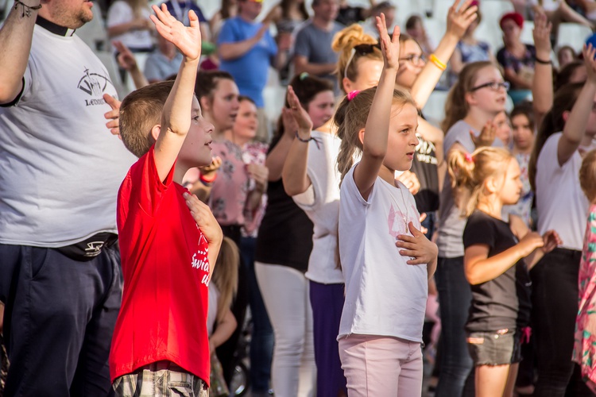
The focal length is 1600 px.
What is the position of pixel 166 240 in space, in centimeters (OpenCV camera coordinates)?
(-39, 13, 477)

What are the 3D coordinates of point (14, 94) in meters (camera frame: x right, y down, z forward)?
(-0.93, -0.34, 5.26)

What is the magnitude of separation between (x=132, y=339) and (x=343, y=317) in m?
1.15

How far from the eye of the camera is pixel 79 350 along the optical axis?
19.0ft

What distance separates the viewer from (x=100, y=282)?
5.95 meters

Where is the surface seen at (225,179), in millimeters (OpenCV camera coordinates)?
(-453, -121, 9977)

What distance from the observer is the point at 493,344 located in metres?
7.57

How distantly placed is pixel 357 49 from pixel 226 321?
2085 millimetres

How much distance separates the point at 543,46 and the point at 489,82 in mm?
724

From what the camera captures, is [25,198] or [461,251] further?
[461,251]

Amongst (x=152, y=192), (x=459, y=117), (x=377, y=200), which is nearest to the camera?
(x=152, y=192)

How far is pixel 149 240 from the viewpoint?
475 centimetres

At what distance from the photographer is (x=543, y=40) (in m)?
9.94

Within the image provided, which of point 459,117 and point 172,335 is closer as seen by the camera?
point 172,335

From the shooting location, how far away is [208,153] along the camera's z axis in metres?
5.10

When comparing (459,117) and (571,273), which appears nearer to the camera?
(571,273)

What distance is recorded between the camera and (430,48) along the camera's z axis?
1908 centimetres

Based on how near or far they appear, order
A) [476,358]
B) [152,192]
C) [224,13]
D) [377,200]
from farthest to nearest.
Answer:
[224,13] > [476,358] > [377,200] > [152,192]

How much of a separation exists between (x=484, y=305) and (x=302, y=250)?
3.83ft

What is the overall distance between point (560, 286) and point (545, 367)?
411 millimetres

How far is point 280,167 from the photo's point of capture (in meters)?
8.38

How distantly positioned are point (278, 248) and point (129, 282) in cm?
370

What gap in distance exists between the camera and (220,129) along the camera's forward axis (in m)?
10.2
